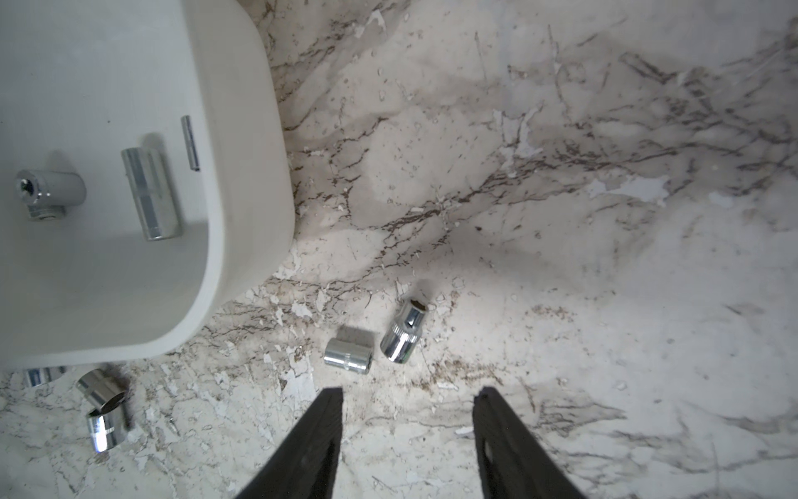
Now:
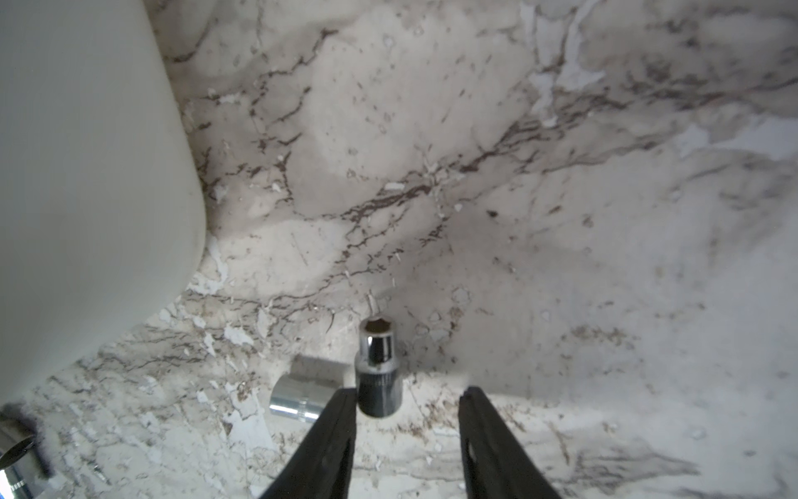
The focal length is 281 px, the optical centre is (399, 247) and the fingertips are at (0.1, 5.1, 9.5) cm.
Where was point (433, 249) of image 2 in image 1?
[440, 250]
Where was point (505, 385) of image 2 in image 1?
[488, 348]
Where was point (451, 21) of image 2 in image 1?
[454, 116]
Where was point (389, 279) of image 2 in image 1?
[411, 270]
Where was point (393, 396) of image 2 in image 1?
[411, 357]
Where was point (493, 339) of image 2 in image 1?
[479, 314]
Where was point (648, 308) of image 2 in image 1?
[580, 293]
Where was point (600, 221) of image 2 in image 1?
[545, 235]
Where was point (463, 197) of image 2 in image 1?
[460, 218]
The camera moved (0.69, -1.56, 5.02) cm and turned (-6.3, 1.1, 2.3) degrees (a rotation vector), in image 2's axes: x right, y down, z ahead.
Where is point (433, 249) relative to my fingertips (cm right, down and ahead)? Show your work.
Match in image 1: (440, 250)
Lens distortion: small
Corrected for the turn = (440, 250) rotated by (6.3, -1.1, -2.3) degrees = (434, 218)
Disparity in y = 218 - 249 = -31 px
Pixels from centre = 218 - 247 = -29 px
Depth = (focal length * move down - pixels from centre * move ahead) / disparity = (281 * (-1.56) - (-29) * 5.02) / (-31) = (-438.36 - (-145.58)) / (-31) = -292.78 / (-31) = 9.4 cm
Right of the camera = (x - centre x) * depth / focal length = (433 - 399) * 9.4 / 281 = 1.1 cm
Down from the camera = (y - centre y) * depth / focal length = (249 - 247) * 9.4 / 281 = 0.1 cm
Offset = (right, down, depth) - fingertips = (1.1, 0.1, 9.4) - (0.1, 5.1, 9.5) = (1.0, -5.0, -0.1) cm
Between the fingers? no
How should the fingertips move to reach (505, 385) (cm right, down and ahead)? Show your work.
Match in image 1: (488, 348)
Lens distortion: small
Corrected for the turn = (488, 348) rotated by (6.3, -1.1, -2.3) degrees = (483, 310)
Disparity in y = 310 - 385 = -75 px
Pixels from centre = 310 - 247 = 63 px
Depth = (focal length * move down - pixels from centre * move ahead) / disparity = (281 * (-1.56) - 63 * 5.02) / (-75) = (-438.36 - 316.26) / (-75) = -754.62 / (-75) = 10.1 cm
Right of the camera: about 3.8 cm
Down from the camera: about 4.6 cm
Offset = (right, down, depth) - fingertips = (3.8, 4.6, 10.1) - (0.1, 5.1, 9.5) = (3.7, -0.5, 0.6) cm
Between the fingers? maybe
